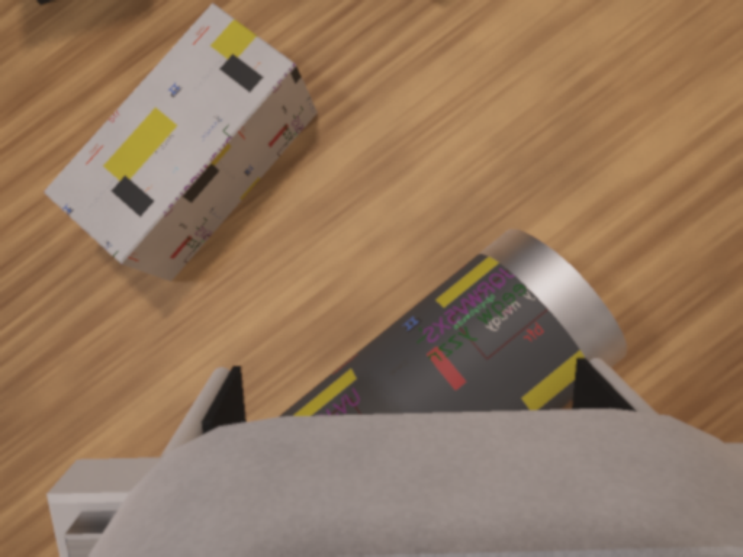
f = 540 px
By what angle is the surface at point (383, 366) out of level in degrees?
Approx. 38 degrees.
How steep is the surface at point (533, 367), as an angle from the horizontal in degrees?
Approx. 22 degrees.
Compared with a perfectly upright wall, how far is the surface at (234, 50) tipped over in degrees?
Approx. 90 degrees.
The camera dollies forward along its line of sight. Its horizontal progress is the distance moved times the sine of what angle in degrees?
Approx. 12 degrees.
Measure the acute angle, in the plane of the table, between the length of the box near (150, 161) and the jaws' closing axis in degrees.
Approx. 48 degrees.
